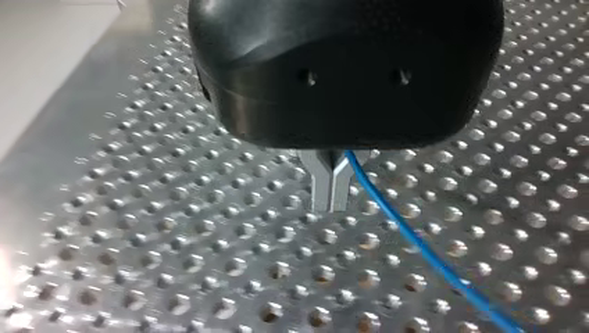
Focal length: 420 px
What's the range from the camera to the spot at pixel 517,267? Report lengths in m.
0.191 m.
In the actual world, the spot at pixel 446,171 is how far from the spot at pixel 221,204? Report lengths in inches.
4.8 in.
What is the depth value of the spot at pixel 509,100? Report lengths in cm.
26.7 cm.
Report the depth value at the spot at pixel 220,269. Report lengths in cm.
19.4 cm.
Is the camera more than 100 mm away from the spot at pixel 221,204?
Yes.
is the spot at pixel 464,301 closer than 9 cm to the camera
No.
